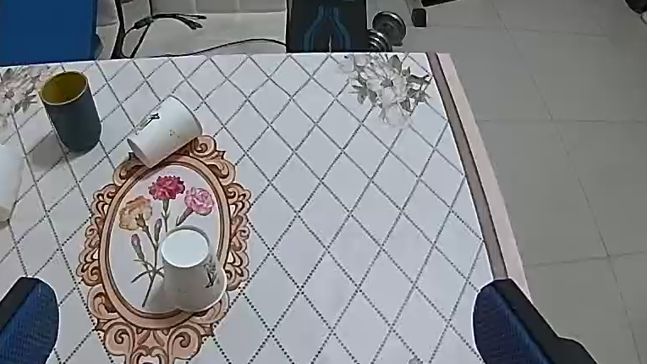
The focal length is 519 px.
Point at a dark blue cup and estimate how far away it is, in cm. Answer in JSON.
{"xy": [70, 109], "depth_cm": 68.0}
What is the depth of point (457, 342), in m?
0.520
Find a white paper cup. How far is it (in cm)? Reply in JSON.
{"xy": [189, 270], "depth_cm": 51.4}
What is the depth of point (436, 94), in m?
0.800
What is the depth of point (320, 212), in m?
0.654
